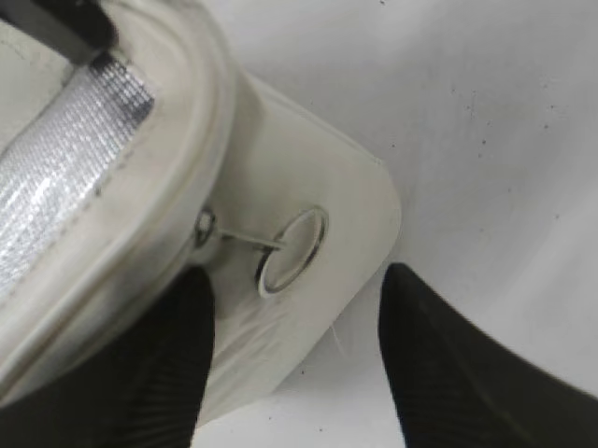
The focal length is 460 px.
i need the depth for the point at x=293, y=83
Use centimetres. About 26.1 centimetres.
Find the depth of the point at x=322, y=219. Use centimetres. 15.2 centimetres, roughly.
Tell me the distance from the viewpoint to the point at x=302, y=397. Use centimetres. It's 21.6 centimetres away.
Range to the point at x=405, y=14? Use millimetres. 242 millimetres from the camera.
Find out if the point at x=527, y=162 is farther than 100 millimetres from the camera Yes
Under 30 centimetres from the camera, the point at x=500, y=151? Yes
